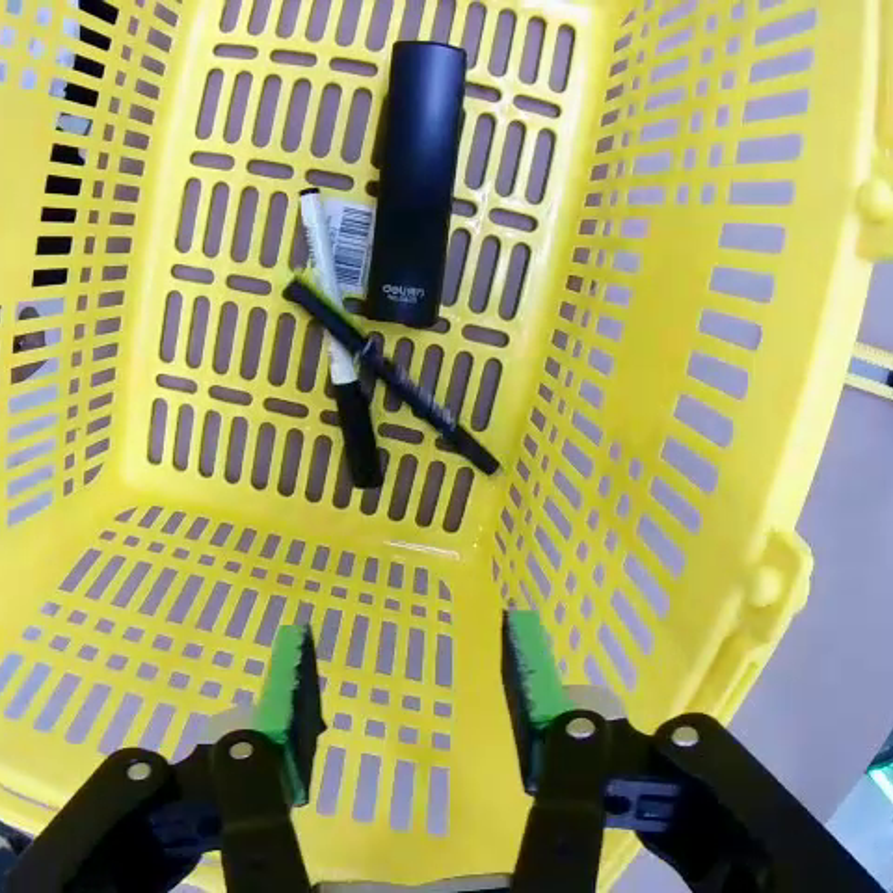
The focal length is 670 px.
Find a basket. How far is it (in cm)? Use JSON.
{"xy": [56, 436], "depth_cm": 26.6}
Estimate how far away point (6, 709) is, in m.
0.195
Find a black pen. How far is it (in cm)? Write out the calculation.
Location: (300, 293)
Edge pixels: (292, 284), (496, 469)
Apparent size = √((496 − 292)² + (469 − 284)²) = 275 px
Real size ≈ 12.4 cm
Distance = focal length × real size / apparent size = 670 × 12.4 / 275 = 30.2 cm
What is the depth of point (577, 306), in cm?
25.6
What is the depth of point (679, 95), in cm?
18.2
